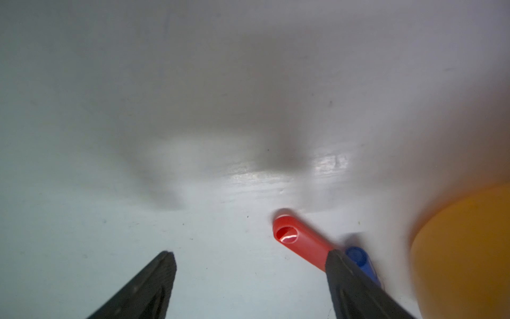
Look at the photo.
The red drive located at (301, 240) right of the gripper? Yes.
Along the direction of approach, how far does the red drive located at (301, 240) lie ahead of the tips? 18 mm.
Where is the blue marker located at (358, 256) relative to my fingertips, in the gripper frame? Right: 70 mm, then down: 21 mm, then forward: 16 mm.
